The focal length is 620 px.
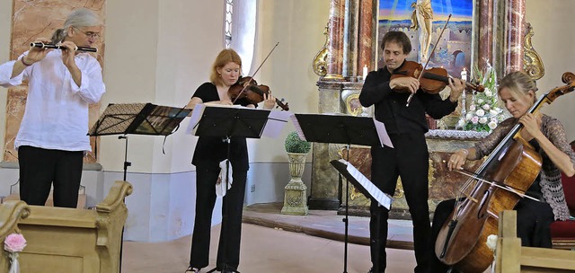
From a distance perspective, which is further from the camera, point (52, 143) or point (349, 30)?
point (349, 30)

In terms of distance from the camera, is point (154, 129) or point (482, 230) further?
point (154, 129)

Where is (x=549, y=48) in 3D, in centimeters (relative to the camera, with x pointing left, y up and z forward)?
(-360, 120, 855)

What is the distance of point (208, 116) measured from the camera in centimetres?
364

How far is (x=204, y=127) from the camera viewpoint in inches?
144

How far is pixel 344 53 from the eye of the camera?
27.3 feet

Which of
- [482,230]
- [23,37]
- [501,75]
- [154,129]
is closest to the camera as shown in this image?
[482,230]

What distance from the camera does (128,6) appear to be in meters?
5.70

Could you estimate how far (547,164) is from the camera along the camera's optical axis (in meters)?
3.47

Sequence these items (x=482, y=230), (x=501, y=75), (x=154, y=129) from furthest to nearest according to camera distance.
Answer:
(x=501, y=75) > (x=154, y=129) > (x=482, y=230)

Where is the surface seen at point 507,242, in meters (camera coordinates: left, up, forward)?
(-0.65, -0.32, 1.85)

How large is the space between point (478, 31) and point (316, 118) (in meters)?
5.38

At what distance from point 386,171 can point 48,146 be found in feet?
6.88

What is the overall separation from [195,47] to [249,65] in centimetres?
202

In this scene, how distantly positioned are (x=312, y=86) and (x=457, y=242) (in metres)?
5.78

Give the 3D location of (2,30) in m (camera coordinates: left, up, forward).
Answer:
(2.60, 0.97, 5.68)

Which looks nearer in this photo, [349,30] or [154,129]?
[154,129]

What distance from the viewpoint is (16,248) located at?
1832 millimetres

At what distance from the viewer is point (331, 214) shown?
24.8 feet

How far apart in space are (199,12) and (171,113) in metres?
2.76

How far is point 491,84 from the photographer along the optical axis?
767 cm

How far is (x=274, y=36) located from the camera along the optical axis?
28.9 ft

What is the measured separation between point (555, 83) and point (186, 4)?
5267mm
